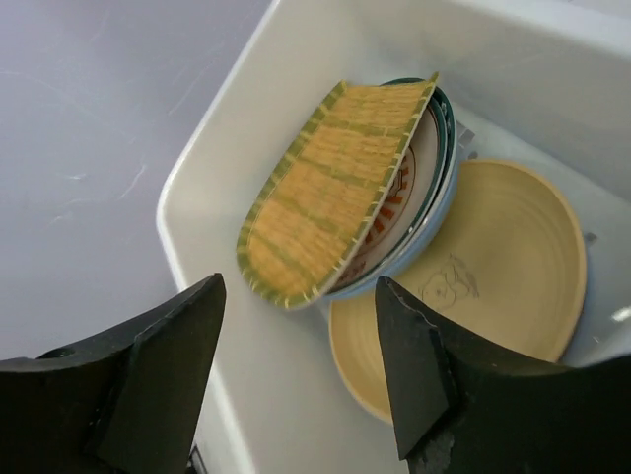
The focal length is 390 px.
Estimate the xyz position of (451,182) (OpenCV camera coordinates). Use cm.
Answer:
(8.7, -3.9, 24.9)

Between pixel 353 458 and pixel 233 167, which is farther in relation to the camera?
pixel 233 167

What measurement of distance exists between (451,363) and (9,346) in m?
0.645

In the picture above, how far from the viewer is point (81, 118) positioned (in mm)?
436

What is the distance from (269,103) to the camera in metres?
0.355

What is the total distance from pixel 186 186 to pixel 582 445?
358mm

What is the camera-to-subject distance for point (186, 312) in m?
0.106

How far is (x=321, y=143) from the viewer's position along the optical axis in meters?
0.326

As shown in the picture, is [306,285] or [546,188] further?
[306,285]

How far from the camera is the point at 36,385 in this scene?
1.95 inches

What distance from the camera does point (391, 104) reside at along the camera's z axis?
0.281 metres

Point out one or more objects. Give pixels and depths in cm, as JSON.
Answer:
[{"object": "bin", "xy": [212, 128], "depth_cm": 34.7}, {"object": "yellow-orange plate", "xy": [494, 285], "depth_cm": 25.9}, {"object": "yellow woven plate", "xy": [329, 193], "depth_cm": 29.9}]

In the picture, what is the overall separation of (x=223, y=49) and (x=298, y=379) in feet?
1.344

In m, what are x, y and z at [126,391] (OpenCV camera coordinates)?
(-0.036, 0.028, 0.073)

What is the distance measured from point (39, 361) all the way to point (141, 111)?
0.469 metres

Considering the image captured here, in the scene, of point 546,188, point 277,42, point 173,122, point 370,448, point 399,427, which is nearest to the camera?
point 399,427

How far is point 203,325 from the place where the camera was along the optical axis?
0.398ft

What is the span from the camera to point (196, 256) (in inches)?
13.04
